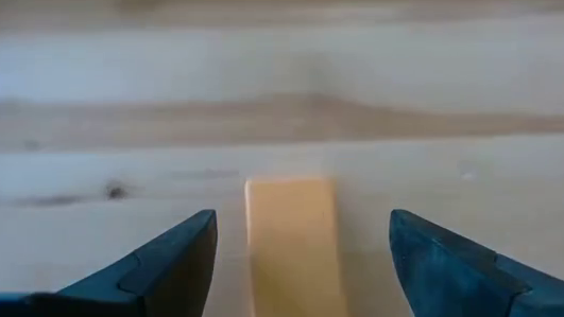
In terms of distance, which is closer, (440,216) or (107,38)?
(440,216)

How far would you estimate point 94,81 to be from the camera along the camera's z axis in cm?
15.1

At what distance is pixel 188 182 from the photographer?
0.137 meters

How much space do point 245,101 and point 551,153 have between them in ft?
0.439

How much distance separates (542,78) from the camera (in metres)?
0.162

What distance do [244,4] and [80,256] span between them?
0.439 ft

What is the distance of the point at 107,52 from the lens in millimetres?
157

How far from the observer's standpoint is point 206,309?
121mm

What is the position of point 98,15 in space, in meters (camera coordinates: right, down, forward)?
(-0.089, -0.069, 0.164)

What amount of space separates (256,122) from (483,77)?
0.108m

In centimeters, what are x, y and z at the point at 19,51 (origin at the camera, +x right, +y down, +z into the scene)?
(-12.0, -4.9, 15.5)

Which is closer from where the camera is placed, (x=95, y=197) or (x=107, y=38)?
(x=95, y=197)

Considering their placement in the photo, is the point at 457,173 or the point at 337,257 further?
the point at 457,173

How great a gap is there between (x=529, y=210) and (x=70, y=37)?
215mm

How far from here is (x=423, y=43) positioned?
0.167 m

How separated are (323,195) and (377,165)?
0.031m

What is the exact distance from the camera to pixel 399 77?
159 millimetres

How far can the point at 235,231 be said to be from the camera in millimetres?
131

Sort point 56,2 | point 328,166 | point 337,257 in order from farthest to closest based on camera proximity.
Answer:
point 56,2 → point 328,166 → point 337,257

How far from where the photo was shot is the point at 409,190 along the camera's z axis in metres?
0.140

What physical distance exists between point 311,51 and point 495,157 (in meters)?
0.093

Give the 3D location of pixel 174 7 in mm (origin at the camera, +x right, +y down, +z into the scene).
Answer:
(-52, -73, 168)

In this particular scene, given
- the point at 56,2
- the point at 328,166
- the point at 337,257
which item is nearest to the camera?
the point at 337,257
